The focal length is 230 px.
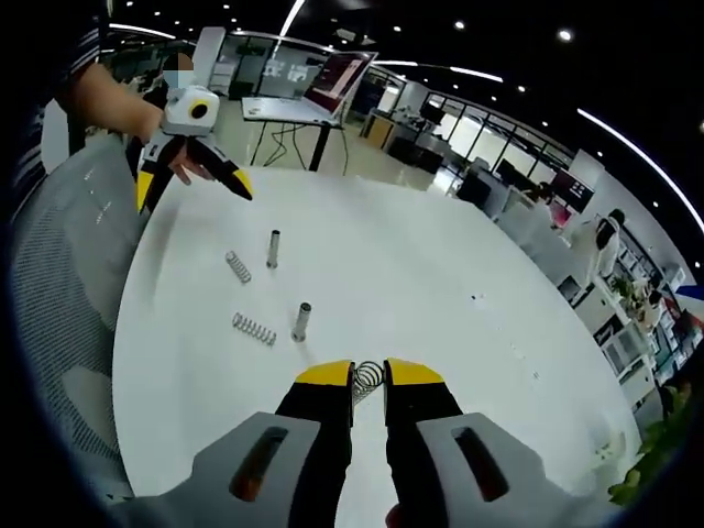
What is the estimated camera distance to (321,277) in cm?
33.5

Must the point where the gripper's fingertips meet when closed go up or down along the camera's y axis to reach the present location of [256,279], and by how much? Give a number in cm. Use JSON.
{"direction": "up", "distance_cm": 3.6}

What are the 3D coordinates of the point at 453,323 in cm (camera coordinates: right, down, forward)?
(15.4, 10.5, 35.7)

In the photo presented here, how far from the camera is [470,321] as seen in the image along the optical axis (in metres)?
0.375

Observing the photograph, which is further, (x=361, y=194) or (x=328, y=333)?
(x=361, y=194)

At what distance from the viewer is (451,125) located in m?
4.880

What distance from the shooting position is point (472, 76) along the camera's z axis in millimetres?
3533

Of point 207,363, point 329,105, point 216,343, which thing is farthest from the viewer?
point 329,105

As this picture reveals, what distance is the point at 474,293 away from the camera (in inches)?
17.84

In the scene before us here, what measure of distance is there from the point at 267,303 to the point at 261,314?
0.063 ft

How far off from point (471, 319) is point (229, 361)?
1.260 ft

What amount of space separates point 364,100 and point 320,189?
17.986 ft

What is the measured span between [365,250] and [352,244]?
0.086ft

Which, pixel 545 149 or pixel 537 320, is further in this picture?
pixel 545 149

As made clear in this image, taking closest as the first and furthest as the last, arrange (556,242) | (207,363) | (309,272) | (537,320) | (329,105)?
1. (207,363)
2. (309,272)
3. (537,320)
4. (329,105)
5. (556,242)

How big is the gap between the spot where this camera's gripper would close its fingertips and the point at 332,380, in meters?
0.045

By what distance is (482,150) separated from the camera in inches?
179.30

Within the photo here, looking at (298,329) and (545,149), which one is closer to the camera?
(298,329)

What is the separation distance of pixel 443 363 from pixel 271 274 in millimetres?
270

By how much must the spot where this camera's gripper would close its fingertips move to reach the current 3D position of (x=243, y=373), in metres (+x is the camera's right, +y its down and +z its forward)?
(-0.122, 0.051, 0.067)

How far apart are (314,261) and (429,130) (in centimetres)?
538.7

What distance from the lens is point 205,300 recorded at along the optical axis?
0.763ft

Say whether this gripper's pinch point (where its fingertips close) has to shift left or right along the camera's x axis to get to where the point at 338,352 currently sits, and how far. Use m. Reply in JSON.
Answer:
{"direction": "left", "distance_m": 0.030}

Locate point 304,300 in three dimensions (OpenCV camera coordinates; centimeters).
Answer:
(-7.4, 5.2, 29.2)

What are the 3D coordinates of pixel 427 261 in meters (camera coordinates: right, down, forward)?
(0.139, 0.001, 0.477)

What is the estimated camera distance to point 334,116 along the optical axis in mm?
557

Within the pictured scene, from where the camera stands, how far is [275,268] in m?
0.315
